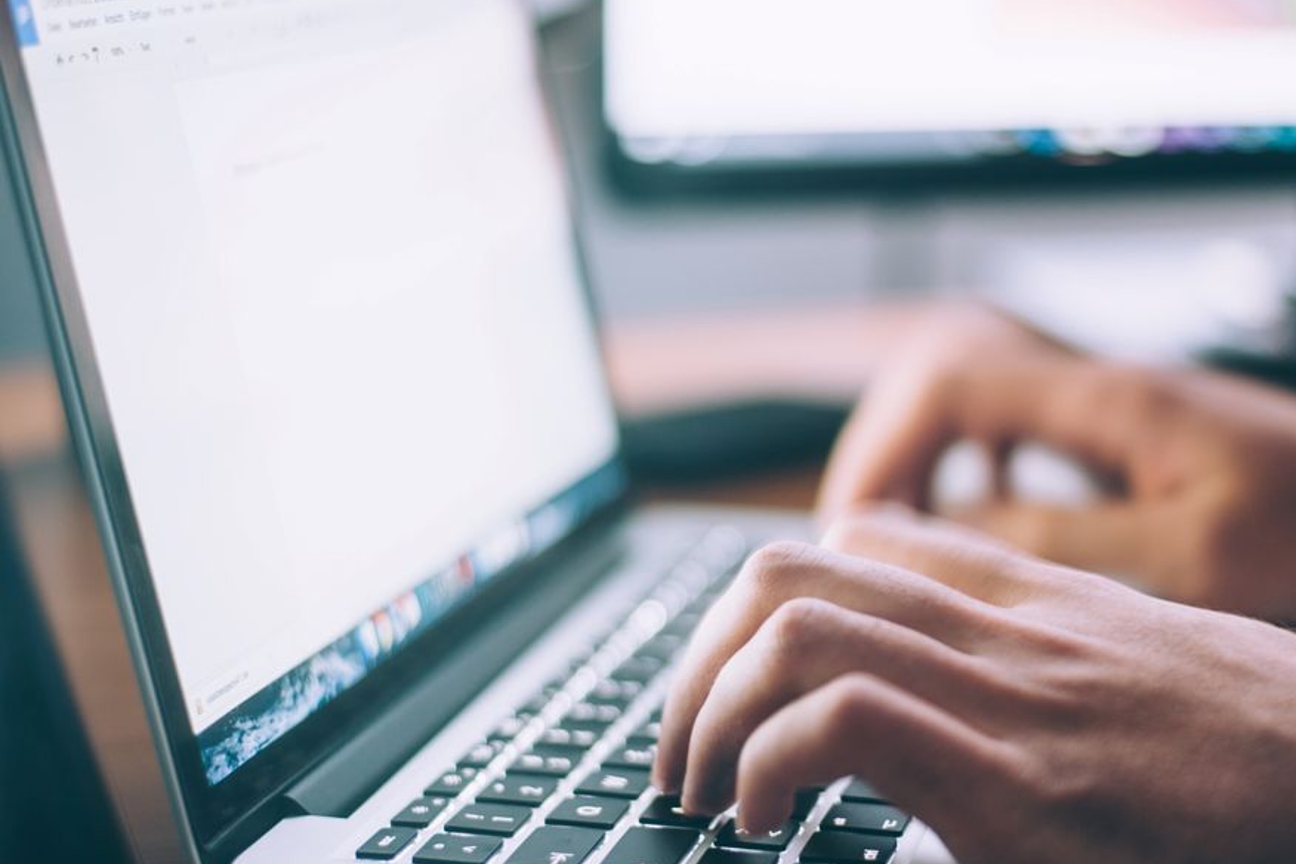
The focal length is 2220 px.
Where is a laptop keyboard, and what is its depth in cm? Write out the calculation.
Location: (607, 798)
Edge pixels: (437, 777), (906, 820)
Size in pixels = √((906 - 437)² + (820 - 777)²) = 471 px
Actual size ≈ 10.3 cm
Distance from the camera = focal length · actual size / size in pixels = 2220 · 10.3 / 471 = 48.5 cm
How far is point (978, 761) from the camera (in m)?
0.44
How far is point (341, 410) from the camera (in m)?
0.54
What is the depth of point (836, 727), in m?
0.44
